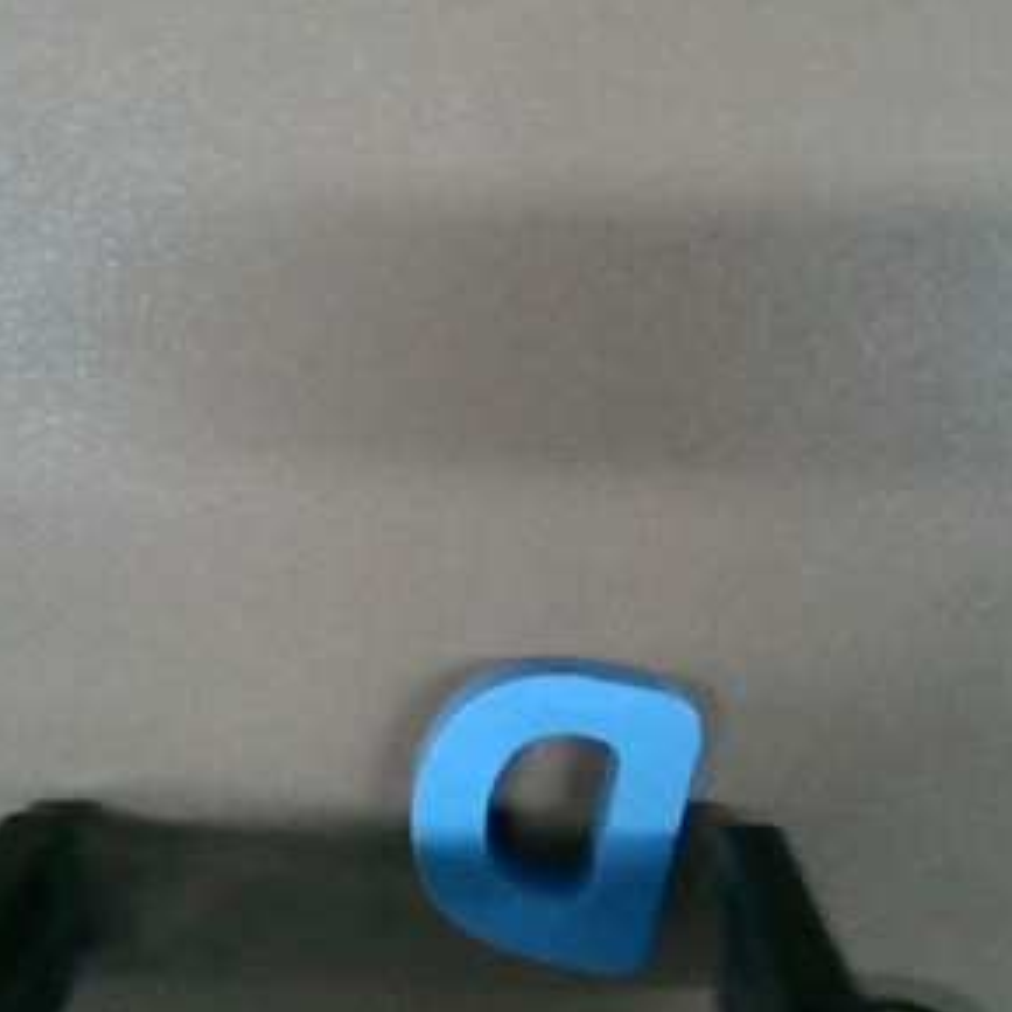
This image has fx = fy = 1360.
Question: How wide does the hand have to open to take the blue letter (inches)? Digits only.
Answer: 1.1

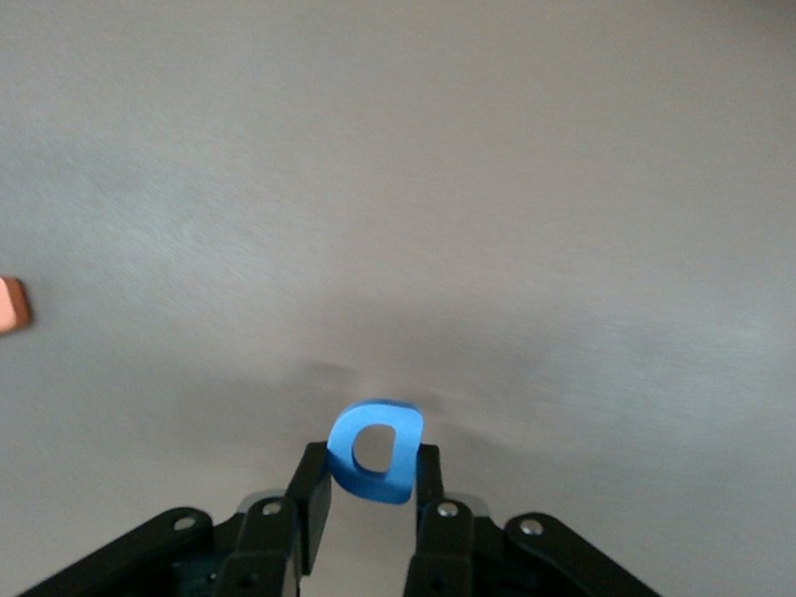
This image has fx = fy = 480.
Question: How wide does the hand have to open to take the curled blue letter (inches)? Digits only.
Answer: 1.1

